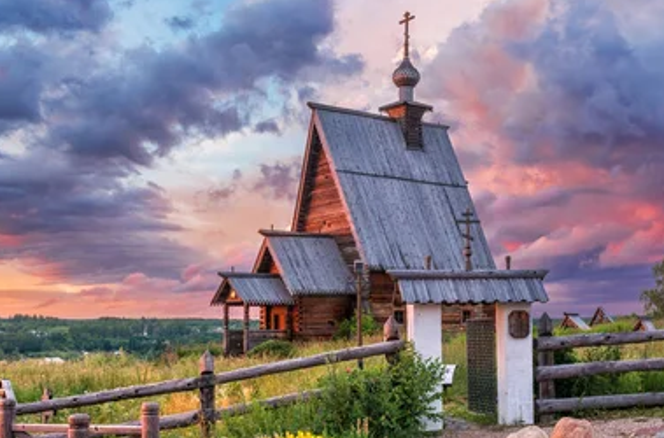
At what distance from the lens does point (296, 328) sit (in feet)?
101

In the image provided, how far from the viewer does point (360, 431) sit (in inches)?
469

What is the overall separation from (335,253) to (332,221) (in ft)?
4.81

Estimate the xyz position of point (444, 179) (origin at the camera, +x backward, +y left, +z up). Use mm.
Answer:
(-35960, -4661, 1630)

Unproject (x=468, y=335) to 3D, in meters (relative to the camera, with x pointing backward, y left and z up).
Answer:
(-15.40, -2.45, -2.09)

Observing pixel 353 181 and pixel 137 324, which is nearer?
pixel 353 181

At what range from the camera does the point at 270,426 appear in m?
11.8

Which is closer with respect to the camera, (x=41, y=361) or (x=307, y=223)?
(x=41, y=361)

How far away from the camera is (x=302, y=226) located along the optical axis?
34.8 metres

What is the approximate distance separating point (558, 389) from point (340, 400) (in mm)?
4608

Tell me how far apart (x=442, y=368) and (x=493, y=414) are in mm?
1585

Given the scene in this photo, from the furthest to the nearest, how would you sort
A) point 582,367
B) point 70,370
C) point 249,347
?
point 249,347, point 70,370, point 582,367

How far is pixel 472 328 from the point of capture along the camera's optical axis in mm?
15246

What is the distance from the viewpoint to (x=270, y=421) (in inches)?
470

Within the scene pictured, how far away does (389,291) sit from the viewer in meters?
31.7

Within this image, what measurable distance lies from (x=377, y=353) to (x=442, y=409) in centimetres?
175

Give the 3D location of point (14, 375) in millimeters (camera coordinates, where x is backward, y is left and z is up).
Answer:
(-21218, 7840, -3878)

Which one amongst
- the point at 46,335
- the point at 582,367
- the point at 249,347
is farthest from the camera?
the point at 46,335

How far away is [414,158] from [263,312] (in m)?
8.99

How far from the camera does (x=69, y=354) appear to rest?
103 ft

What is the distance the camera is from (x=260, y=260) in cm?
3244

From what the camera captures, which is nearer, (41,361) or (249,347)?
(41,361)

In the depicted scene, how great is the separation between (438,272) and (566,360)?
3024 millimetres
